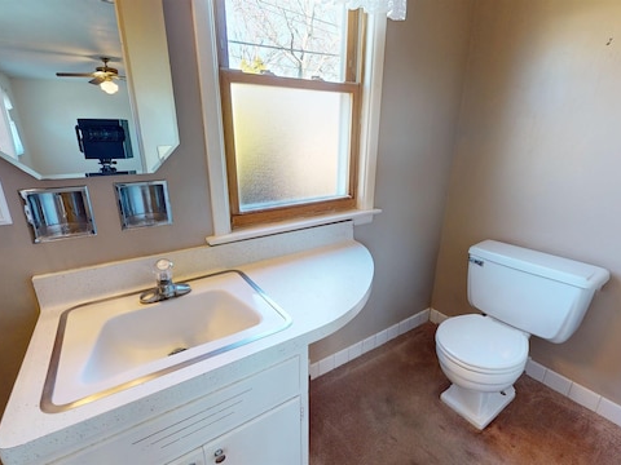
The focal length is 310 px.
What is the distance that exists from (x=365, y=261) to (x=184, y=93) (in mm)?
930

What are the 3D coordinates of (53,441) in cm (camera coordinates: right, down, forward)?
(-47, 38, 55)

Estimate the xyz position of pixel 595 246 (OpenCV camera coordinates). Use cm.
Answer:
(132, 6, 146)

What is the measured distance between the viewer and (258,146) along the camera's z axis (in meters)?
1.28

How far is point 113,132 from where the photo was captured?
93cm

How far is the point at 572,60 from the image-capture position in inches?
55.4

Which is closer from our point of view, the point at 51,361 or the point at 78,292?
the point at 51,361

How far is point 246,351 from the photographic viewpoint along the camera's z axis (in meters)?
0.75

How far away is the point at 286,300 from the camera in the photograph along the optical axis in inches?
39.3

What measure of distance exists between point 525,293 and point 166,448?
1.59 meters

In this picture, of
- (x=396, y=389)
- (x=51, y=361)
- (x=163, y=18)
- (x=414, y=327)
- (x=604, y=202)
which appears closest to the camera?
(x=51, y=361)

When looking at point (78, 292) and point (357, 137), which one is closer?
point (78, 292)

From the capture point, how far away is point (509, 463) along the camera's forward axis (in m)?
1.33

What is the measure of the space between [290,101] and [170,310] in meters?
0.97

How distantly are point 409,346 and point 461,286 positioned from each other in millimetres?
524

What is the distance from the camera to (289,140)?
4.52 ft

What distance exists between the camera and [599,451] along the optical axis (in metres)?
1.37

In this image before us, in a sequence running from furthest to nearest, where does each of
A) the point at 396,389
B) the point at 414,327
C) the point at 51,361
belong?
the point at 414,327 > the point at 396,389 > the point at 51,361

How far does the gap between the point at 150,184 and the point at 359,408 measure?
1.43 metres

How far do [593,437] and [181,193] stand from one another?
82.4 inches

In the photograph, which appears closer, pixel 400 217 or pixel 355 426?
pixel 355 426

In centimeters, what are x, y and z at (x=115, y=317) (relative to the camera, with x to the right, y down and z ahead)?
(-59, 26, 92)

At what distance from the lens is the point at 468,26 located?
1695 mm
